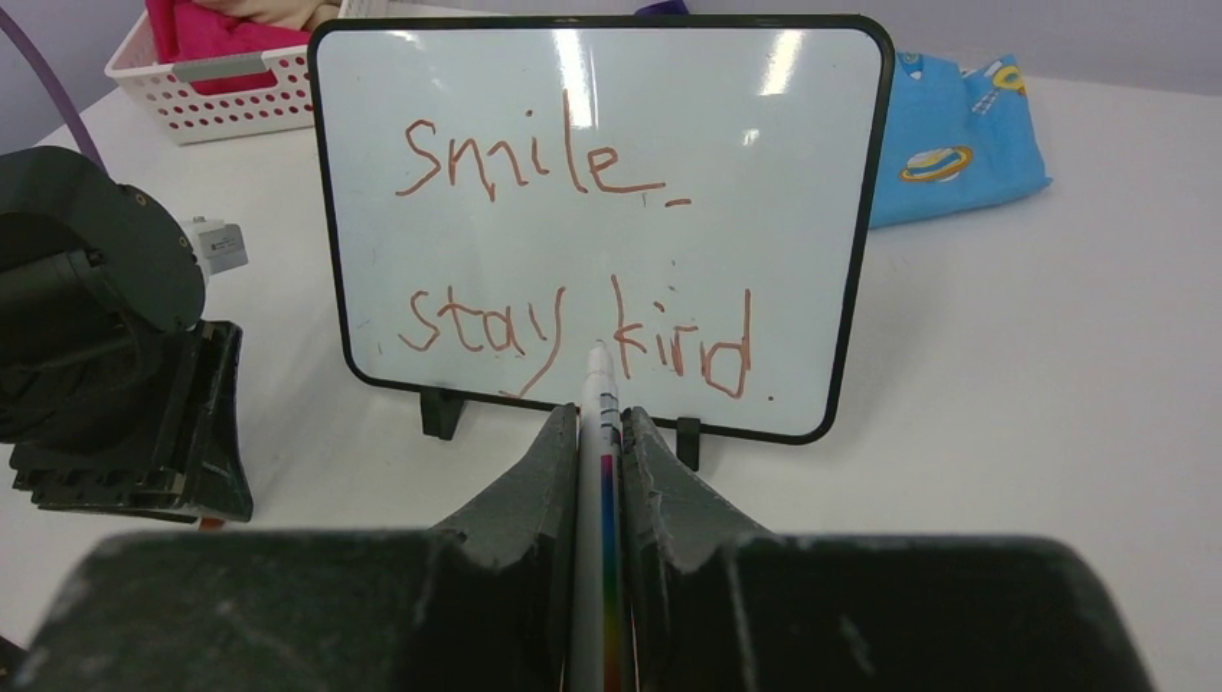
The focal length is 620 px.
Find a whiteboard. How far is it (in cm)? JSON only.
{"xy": [600, 172], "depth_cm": 31.5}
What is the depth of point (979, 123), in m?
0.48
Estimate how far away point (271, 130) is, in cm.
60.8
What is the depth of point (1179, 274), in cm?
41.5
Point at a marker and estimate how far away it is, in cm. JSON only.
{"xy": [595, 663], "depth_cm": 8.7}
